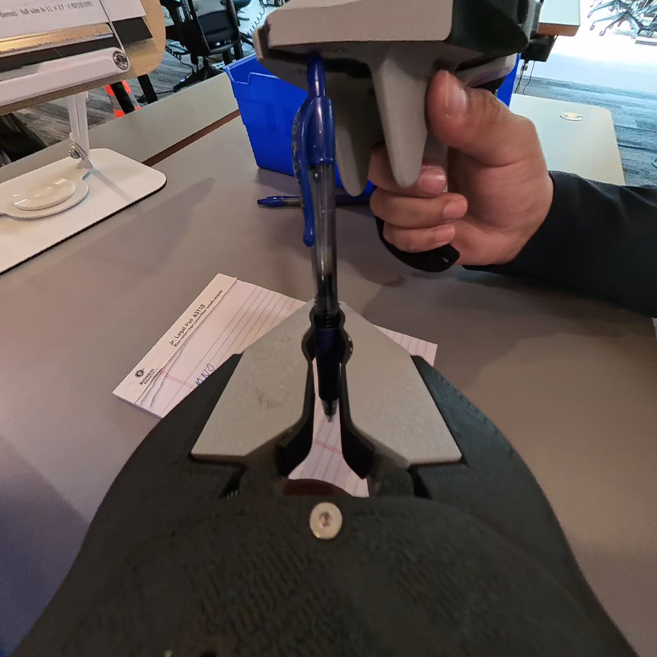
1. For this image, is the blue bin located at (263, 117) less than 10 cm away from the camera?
no
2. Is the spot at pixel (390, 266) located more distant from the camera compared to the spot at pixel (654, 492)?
yes
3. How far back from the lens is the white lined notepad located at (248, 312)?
23.6 cm
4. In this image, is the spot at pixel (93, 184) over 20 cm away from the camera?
yes
